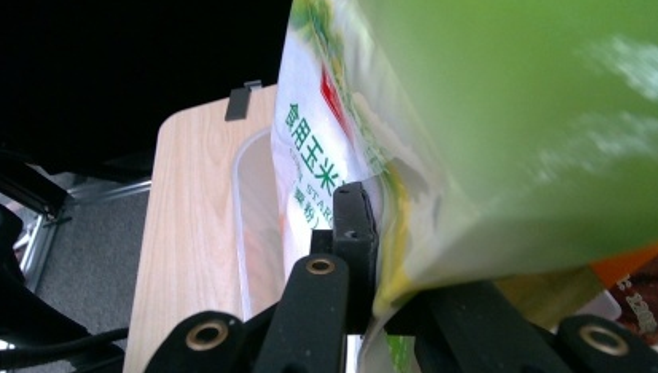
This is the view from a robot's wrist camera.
### How far away does the plastic container at <249, 225> sit from the point where this was shot?
A. 0.175 m
B. 0.351 m
A. 0.175 m

### In this photo, does the point at <27, 144> lie less than 0.6 m from the point the shot was taken from?
A. No
B. Yes
A. No

### From the camera's point of view, which is nearer: the point at <241, 161> or the point at <110, 294>?
A. the point at <241, 161>
B. the point at <110, 294>
A. the point at <241, 161>

### camera to the point at <268, 303> distance pls
A. 0.080 m
B. 0.163 m
B. 0.163 m

### How far away from the viewer does the point at <265, 115> sit?
A. 0.160 m
B. 0.343 m
B. 0.343 m

### What's the distance to the point at <262, 279> from the camera position?
A. 0.086 m
B. 0.167 m
C. 0.045 m
D. 0.023 m
B. 0.167 m

### How far apart, point to point, are the plastic container at <249, 225> and the point at <265, 115>?
A. 0.075 m
B. 0.307 m
C. 0.120 m
D. 0.192 m
D. 0.192 m

### Any idea how far the point at <268, 303> is from the point at <110, 294>?
A. 2.018 m
B. 1.054 m
C. 7.400 m
D. 3.864 m
B. 1.054 m

